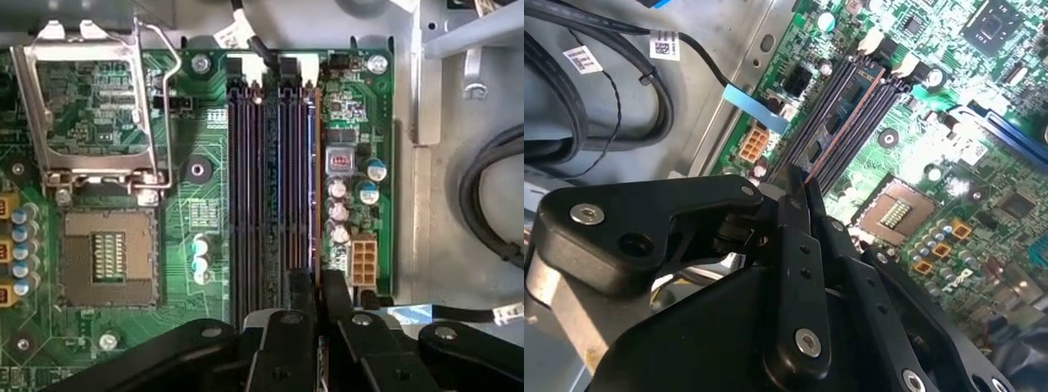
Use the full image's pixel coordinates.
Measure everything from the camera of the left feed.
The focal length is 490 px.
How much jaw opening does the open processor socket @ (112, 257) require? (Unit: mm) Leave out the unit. 40
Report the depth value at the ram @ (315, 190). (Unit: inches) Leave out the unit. 7.5
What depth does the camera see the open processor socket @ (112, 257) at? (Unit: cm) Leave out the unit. 20.2
